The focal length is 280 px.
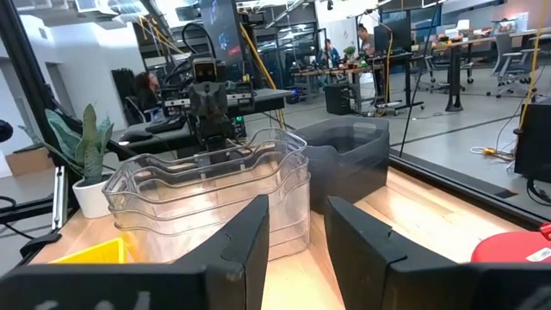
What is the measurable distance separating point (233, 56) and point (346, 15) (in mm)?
4471

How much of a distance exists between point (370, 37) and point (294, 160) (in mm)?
4824

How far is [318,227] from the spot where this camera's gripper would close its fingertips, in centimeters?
35.2

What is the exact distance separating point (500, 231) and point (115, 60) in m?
5.300

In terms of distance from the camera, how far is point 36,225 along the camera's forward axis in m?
0.677

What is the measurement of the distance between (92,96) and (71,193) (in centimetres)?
475.3

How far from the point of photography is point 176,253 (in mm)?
343

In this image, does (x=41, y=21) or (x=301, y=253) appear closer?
(x=301, y=253)

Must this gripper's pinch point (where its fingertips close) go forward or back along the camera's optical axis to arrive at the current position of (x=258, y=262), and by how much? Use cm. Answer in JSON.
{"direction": "back", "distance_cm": 3.4}

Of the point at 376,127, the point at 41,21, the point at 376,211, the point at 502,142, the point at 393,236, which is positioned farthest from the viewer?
the point at 41,21

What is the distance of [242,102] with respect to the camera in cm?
60.2

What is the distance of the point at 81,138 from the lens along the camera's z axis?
591 millimetres

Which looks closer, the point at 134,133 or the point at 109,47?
the point at 134,133

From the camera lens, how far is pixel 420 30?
4.701 metres

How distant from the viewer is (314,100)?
18.176ft

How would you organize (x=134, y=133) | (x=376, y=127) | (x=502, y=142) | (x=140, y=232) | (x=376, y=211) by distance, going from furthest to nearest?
1. (x=502, y=142)
2. (x=134, y=133)
3. (x=376, y=127)
4. (x=376, y=211)
5. (x=140, y=232)

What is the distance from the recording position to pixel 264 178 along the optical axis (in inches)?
13.83

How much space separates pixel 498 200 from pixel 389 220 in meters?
0.158

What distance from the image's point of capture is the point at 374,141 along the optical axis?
488mm

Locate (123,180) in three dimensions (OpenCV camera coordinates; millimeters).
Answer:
(-201, 32, 373)

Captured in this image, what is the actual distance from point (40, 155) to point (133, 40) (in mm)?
2326

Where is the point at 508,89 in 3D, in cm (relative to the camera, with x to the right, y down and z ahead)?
(371.2, -105.2, 435.1)

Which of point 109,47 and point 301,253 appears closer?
point 301,253

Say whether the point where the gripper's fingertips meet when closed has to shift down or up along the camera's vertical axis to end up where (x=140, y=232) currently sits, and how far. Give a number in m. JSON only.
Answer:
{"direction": "down", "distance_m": 0.072}

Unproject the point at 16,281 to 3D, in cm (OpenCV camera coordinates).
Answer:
(-3.2, 1.5, 3.4)

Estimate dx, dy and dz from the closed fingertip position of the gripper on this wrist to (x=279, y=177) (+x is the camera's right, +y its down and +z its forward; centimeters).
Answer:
(-0.3, 0.8, 24.6)

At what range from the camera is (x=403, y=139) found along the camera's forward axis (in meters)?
3.206
